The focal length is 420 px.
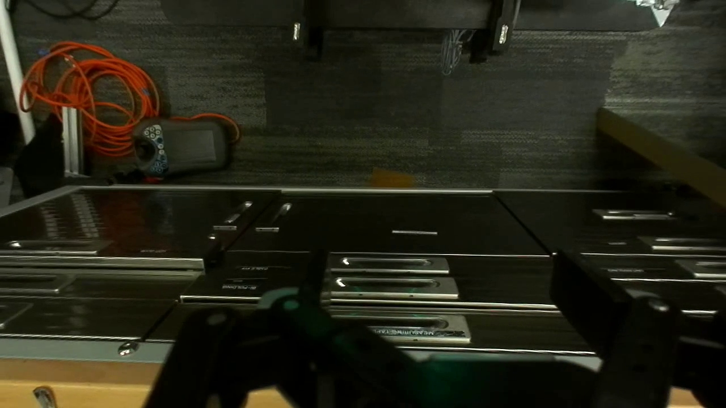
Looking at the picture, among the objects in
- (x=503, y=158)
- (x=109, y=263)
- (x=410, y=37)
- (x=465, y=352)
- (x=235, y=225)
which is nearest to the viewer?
(x=465, y=352)

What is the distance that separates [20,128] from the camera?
1298 millimetres

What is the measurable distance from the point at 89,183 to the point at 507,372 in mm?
1417

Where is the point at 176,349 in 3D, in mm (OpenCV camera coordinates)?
(-44, 33, 96)

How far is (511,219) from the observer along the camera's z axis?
0.899m

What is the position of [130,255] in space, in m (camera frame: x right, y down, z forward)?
(-0.383, 0.080, 0.678)

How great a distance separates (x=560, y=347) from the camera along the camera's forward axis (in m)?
0.475

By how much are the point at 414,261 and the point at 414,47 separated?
2.437ft

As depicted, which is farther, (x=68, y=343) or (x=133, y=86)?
(x=133, y=86)

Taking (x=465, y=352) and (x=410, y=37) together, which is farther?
(x=410, y=37)

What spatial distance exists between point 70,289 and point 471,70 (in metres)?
1.072

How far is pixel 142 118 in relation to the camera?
4.096 feet

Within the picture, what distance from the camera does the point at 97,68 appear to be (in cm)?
124.0

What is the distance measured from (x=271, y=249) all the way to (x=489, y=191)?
629mm

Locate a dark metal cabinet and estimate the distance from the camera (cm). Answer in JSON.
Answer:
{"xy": [385, 215], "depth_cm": 92.5}

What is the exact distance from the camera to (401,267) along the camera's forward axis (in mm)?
667

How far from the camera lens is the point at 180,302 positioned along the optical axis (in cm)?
57.5

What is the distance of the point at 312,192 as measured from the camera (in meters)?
1.115
